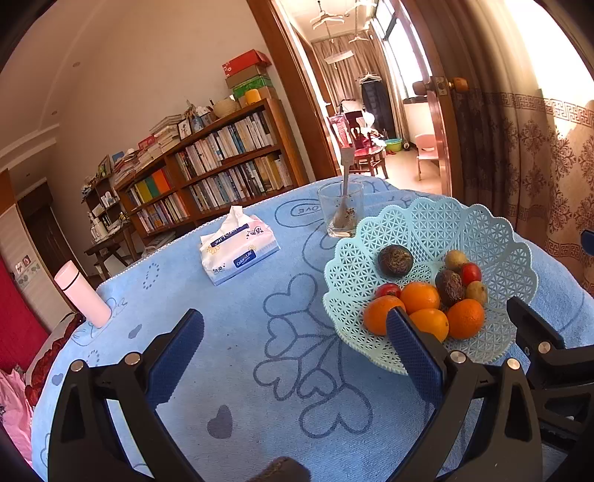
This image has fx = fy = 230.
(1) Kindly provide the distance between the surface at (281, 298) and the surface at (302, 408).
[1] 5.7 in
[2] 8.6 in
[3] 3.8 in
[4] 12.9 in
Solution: 1
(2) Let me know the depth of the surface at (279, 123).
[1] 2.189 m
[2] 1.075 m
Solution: 2
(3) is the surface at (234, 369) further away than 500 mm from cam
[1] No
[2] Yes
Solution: 1
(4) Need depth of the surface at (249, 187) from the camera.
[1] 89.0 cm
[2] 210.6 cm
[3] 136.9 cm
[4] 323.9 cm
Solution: 3
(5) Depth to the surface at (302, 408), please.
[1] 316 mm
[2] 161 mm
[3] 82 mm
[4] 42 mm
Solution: 2
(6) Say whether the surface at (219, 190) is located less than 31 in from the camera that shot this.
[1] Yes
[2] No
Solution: 2
